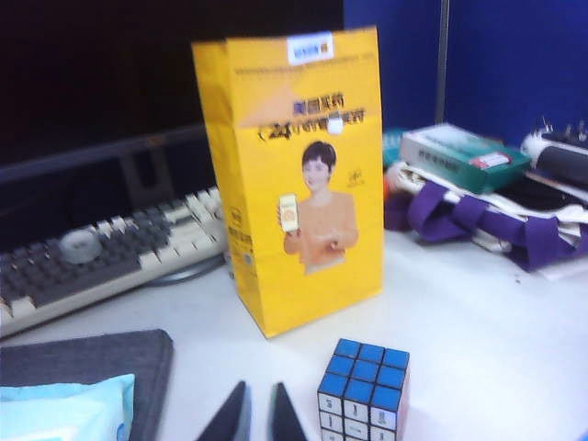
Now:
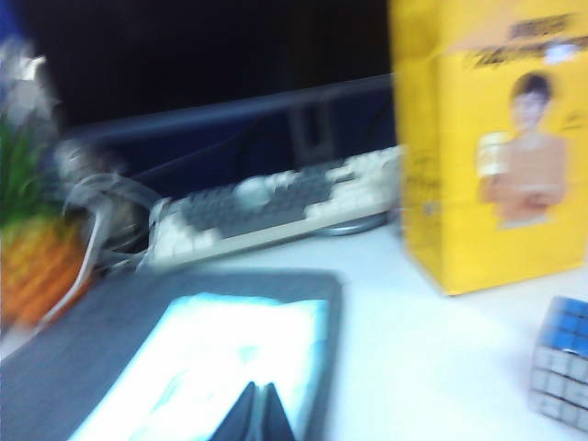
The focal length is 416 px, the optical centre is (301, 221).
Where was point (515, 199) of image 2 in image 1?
[317, 247]
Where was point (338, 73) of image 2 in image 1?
[162, 121]
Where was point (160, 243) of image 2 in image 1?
out of view
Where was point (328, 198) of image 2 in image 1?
[165, 244]
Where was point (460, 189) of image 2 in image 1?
[268, 244]
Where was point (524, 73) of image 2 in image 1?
[312, 141]
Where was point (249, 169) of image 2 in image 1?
[80, 214]
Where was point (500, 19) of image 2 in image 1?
[282, 99]
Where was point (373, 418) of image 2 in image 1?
out of view
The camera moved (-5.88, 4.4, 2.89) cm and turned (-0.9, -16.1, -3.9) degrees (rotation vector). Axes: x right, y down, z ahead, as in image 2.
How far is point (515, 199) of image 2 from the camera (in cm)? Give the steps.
In image 1: (317, 247)
Lens distortion: small
Corrected for the turn = (317, 247) rotated by (0.9, 16.1, 3.9) degrees = (437, 247)
Disparity in x = 437 - 515 = -78 px
Pixels from centre = 437 - 301 = 136 px
Depth = (focal length * move right - pixels from centre * move ahead) / disparity = (416 * (-5.88) - 136 * 2.89) / (-78) = (-2446.08 - 393.04) / (-78) = -2839.12 / (-78) = 36.4 cm
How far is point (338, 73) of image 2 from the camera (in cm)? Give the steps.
In image 1: (162, 121)
Lens distortion: small
Corrected for the turn = (162, 121) rotated by (0.9, 16.1, 3.9) degrees = (290, 114)
Disparity in x = 290 - 338 = -48 px
Pixels from centre = 290 - 301 = -11 px
Depth = (focal length * move right - pixels from centre * move ahead) / disparity = (416 * (-5.88) - (-11) * 2.89) / (-48) = (-2446.08 - (-31.79)) / (-48) = -2414.29 / (-48) = 50.3 cm
